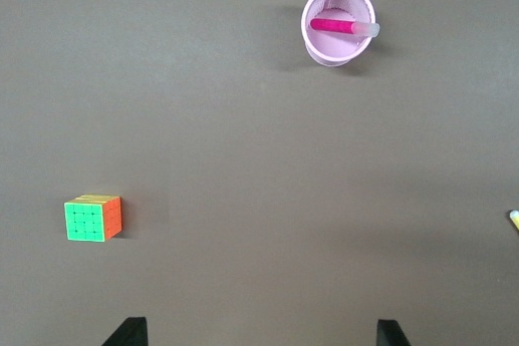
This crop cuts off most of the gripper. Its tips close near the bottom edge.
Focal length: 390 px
In the gripper's own coordinates, how far up or down is the pink marker from its approach axis in millimeters? No need to be exact.
=> 238 up
Horizontally speaking, is the pink marker right of the tool tip? True or false?
=> True
After a 700 mm push forward along its pointing axis, is the end effector still shy of the pink marker? True or false?
=> False
